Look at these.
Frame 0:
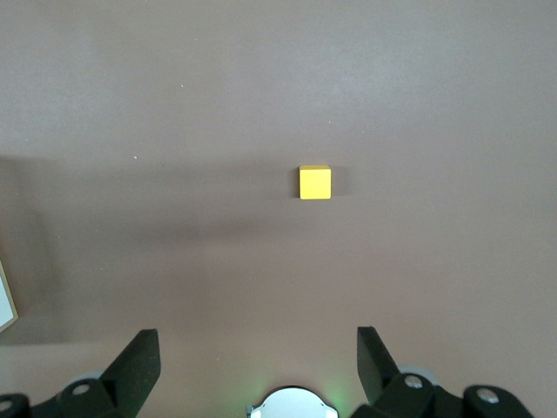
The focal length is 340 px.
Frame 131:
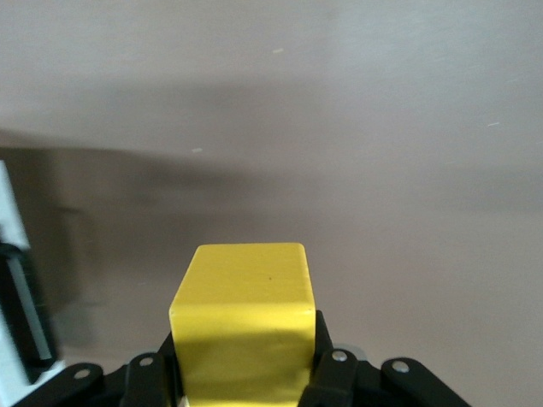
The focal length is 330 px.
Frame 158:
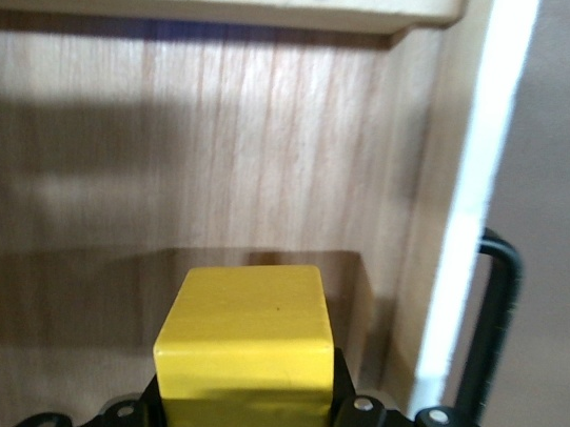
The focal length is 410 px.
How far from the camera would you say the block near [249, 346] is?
11.9 centimetres
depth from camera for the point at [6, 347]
18.3 centimetres
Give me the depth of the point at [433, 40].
11.7 centimetres
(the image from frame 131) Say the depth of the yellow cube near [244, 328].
12.4 centimetres
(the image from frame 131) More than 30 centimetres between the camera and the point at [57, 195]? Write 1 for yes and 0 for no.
1
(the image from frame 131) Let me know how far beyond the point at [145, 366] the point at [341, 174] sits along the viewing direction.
29.9 centimetres
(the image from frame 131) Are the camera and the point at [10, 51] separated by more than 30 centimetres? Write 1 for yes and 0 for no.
1
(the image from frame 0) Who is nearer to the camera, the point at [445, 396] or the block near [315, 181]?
The point at [445, 396]
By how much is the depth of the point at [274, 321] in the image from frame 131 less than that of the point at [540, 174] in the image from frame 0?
45.2 centimetres
